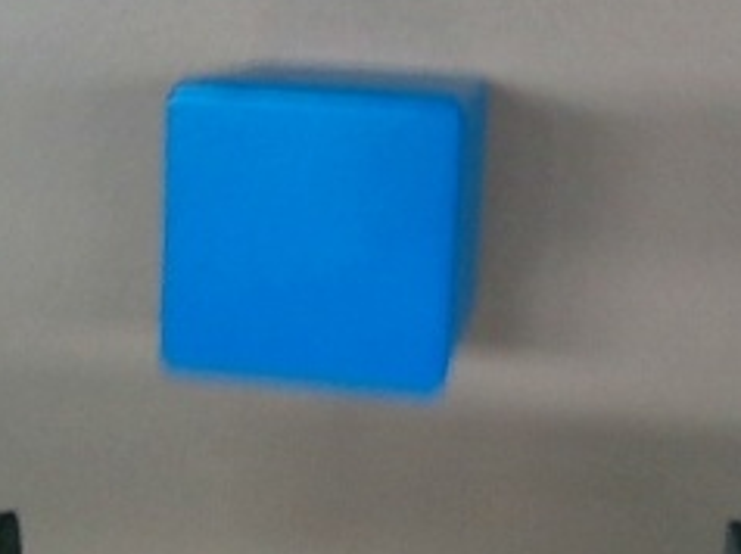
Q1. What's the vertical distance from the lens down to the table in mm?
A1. 238

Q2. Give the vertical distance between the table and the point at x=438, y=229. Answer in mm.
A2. 48

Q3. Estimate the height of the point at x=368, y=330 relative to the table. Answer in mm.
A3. 49

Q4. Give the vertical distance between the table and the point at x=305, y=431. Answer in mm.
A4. 0

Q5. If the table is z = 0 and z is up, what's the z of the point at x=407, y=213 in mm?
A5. 48

